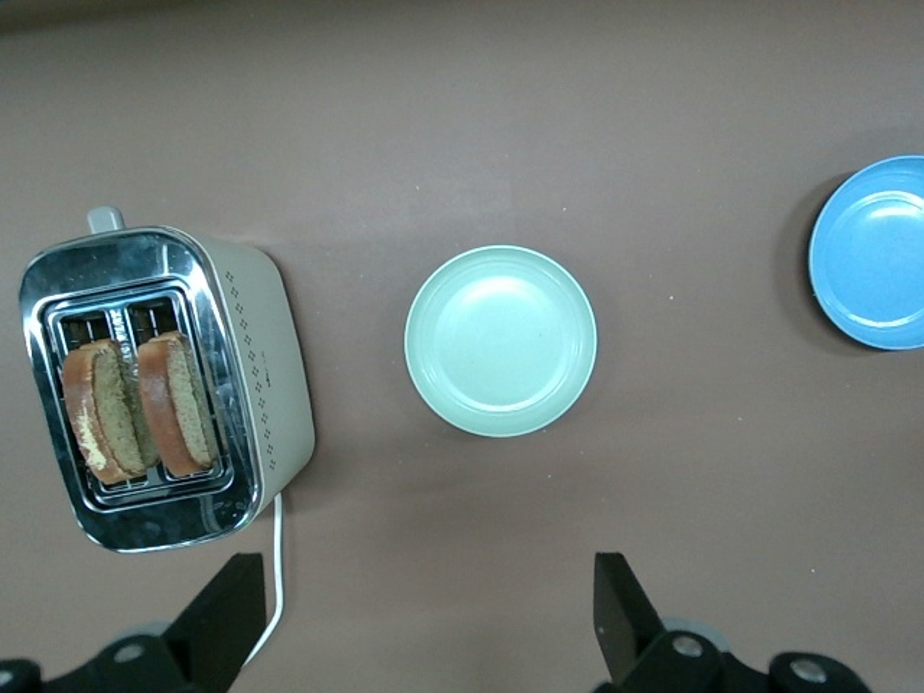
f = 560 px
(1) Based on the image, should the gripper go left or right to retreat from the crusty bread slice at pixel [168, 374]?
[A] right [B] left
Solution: [A] right
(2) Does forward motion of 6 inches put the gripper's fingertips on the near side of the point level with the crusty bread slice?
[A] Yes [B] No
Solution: [A] Yes
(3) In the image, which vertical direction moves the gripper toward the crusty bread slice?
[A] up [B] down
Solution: [A] up
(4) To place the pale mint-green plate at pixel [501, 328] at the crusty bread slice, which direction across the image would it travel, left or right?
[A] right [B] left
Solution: [B] left
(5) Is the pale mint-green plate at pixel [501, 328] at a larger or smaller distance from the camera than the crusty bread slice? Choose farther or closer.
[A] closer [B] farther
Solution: [B] farther
